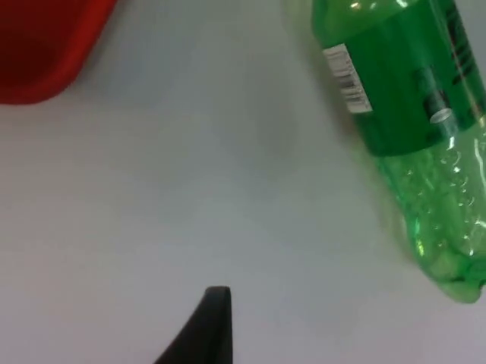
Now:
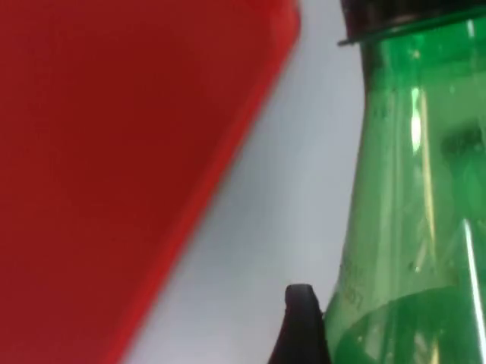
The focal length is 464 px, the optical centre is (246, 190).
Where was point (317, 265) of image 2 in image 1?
out of view
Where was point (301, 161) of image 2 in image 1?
out of view
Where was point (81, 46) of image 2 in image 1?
out of view
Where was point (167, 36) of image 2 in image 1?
out of view
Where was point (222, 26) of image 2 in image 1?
out of view
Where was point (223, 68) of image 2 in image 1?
out of view
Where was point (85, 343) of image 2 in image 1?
out of view
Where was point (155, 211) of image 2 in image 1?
out of view
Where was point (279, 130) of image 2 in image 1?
out of view
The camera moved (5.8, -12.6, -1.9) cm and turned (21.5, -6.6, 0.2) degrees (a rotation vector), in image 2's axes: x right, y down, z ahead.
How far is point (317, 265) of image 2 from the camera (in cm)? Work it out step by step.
Same point in image 1: out of view, so can't triangulate
Depth by eye: about 29.6 cm
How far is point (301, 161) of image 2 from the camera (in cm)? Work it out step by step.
Same point in image 1: out of view, so can't triangulate
Depth by eye: about 30.6 cm
